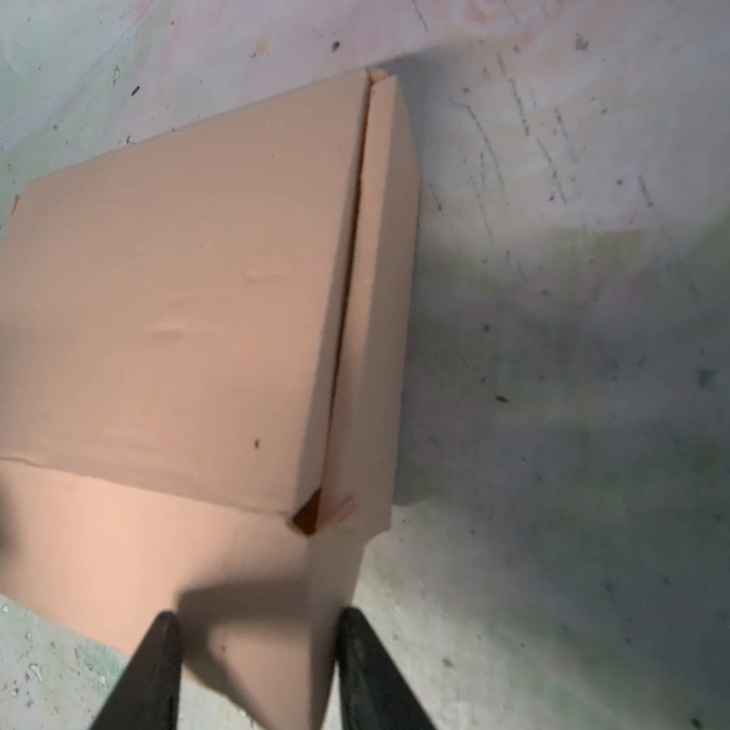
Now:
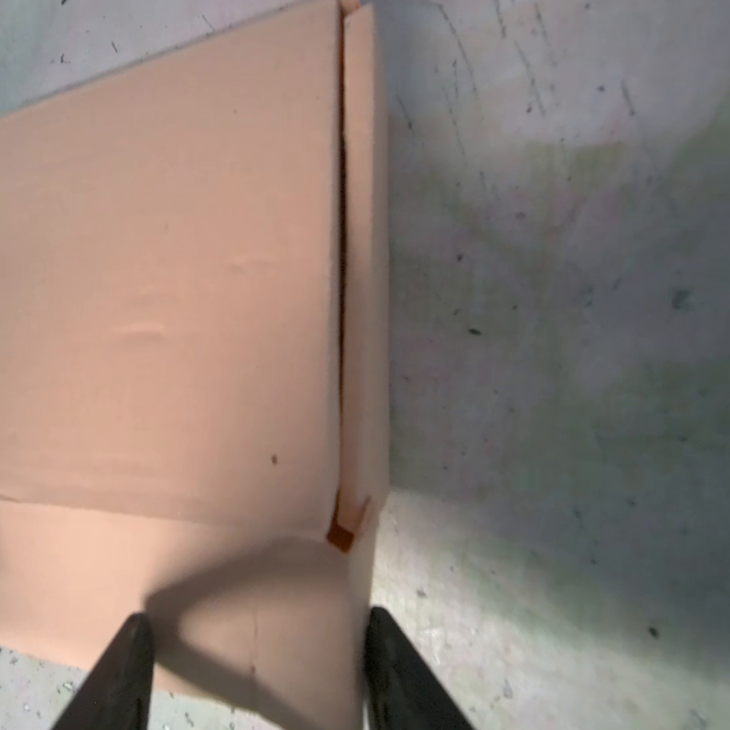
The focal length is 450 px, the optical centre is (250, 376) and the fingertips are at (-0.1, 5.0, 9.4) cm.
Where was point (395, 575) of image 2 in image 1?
[420, 640]
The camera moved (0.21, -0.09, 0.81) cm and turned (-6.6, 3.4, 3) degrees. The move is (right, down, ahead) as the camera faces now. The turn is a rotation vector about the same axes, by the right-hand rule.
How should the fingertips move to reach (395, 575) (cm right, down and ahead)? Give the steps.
Match in image 1: (420, 640)
Lens distortion: small, but non-square pixels can throw off triangulation
Depth ≈ 13.1 cm
Right of the camera ≈ 4.2 cm
Down from the camera ≈ 5.4 cm
From the fingertips = (right, down, depth) - fingertips = (4.2, 5.4, 13.1) - (-0.1, 5.0, 9.4) = (4.3, 0.4, 3.7) cm
Between the fingers? no
